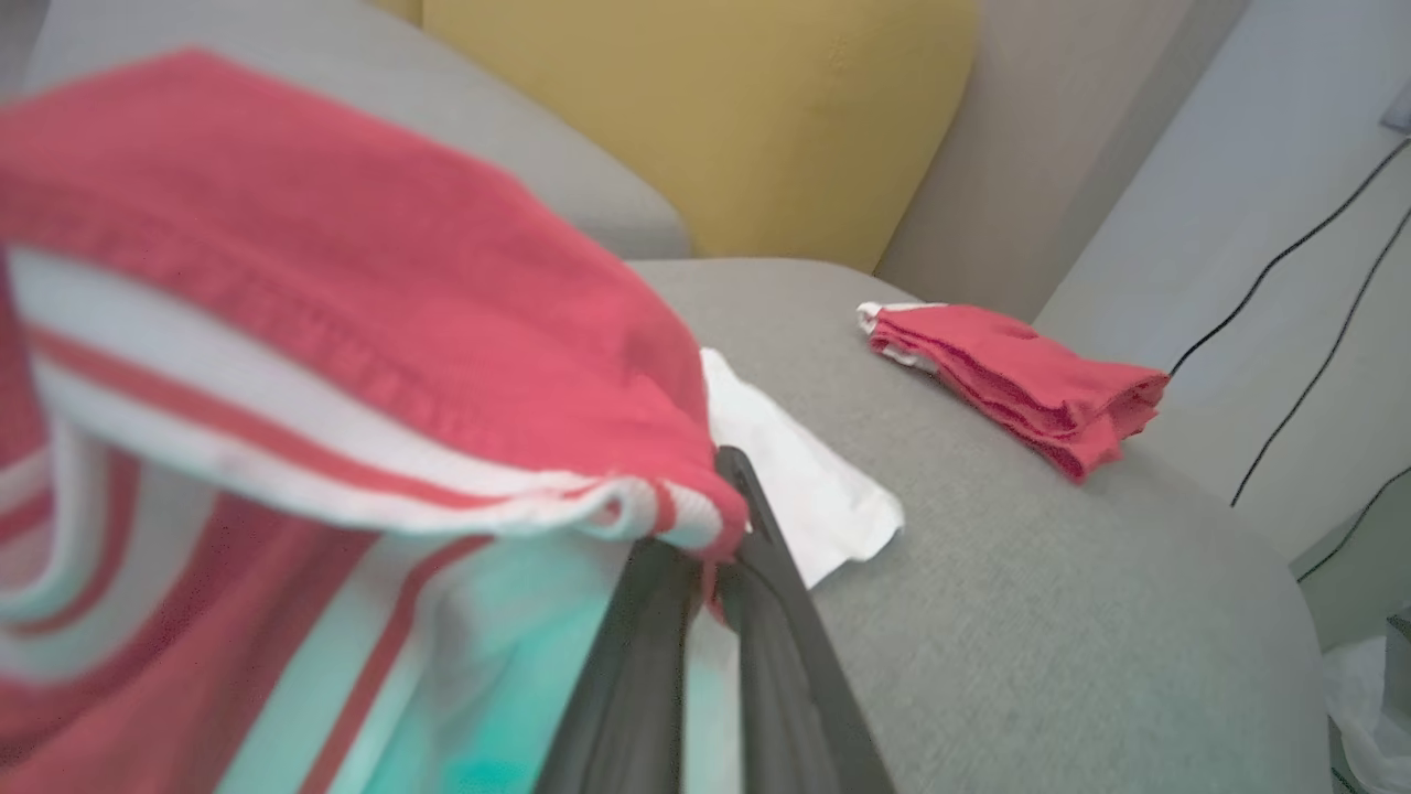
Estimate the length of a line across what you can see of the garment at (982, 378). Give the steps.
Real size ≈ 17.5 cm
Edges: (869, 337), (1134, 433)
Size in pixels = √((1134 - 869)² + (433 - 337)²) = 282 px
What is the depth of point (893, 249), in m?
0.796
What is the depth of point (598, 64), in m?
0.741
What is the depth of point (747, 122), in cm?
58.7
